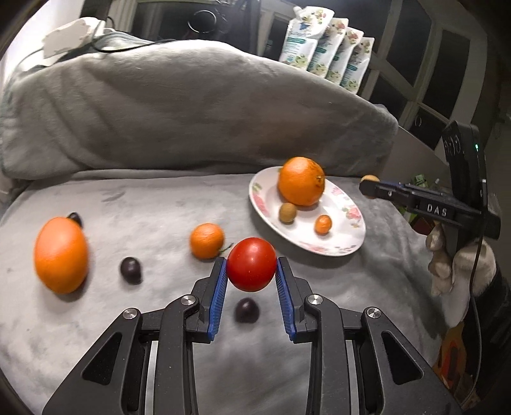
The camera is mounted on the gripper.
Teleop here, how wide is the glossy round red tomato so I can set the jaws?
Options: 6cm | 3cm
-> 3cm
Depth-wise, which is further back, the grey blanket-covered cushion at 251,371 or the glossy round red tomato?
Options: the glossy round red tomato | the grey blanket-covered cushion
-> the grey blanket-covered cushion
